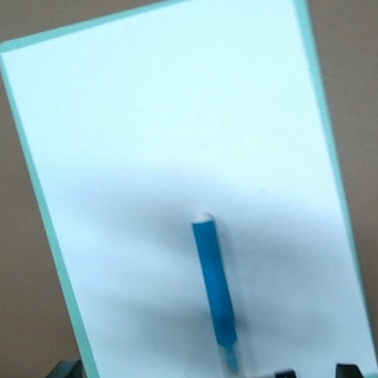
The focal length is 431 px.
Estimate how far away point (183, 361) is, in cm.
33.1
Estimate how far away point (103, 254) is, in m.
0.32
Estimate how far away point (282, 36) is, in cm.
30.0
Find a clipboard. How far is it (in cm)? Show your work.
Location: (183, 117)
Edge pixels: (48, 241), (342, 175)
Size in the image = sqrt((342 - 48)**2 + (241 - 175)**2) = 301 px
Real size ~ 22.3 cm
Distance from the camera = focal length * real size / size in the image = 431 * 22.3 / 301 = 31.9 cm
